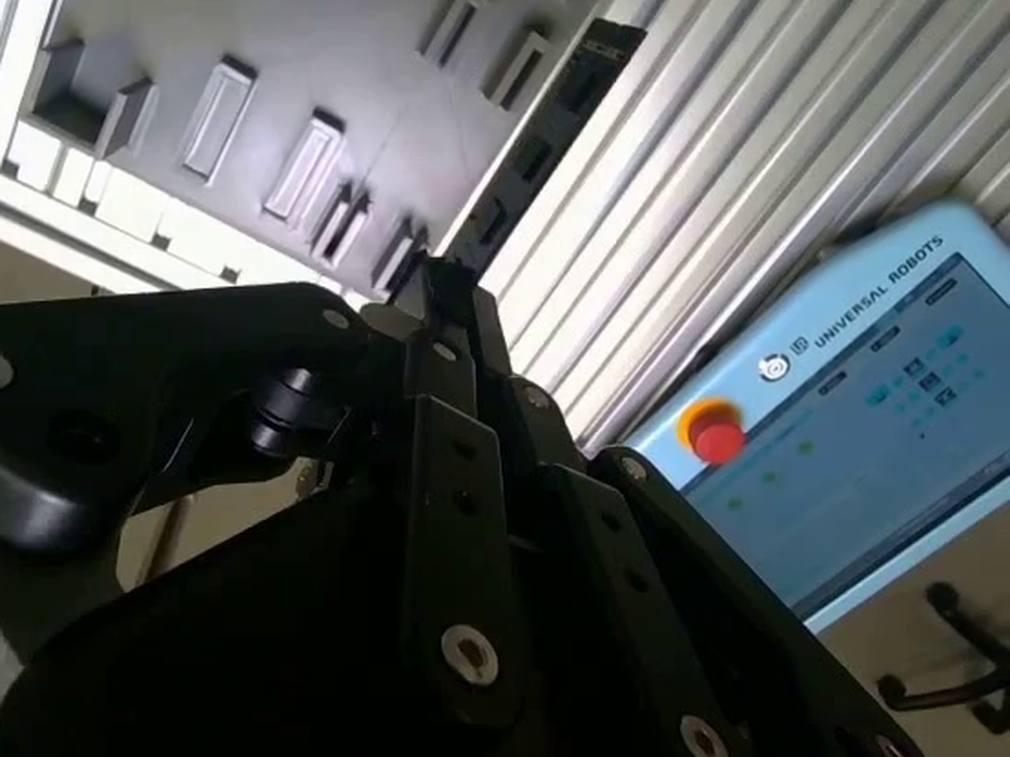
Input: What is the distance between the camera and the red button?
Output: Roughly 39.6 centimetres
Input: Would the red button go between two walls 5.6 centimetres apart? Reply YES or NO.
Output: YES
